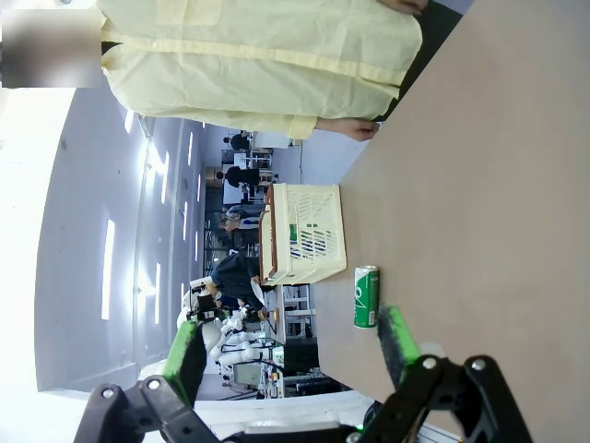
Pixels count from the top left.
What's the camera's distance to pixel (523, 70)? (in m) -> 0.262
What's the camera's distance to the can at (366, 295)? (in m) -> 0.642
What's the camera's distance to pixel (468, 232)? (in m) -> 0.388
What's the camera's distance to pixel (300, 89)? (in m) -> 0.623
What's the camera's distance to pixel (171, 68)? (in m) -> 0.558
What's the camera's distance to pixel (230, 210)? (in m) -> 4.796
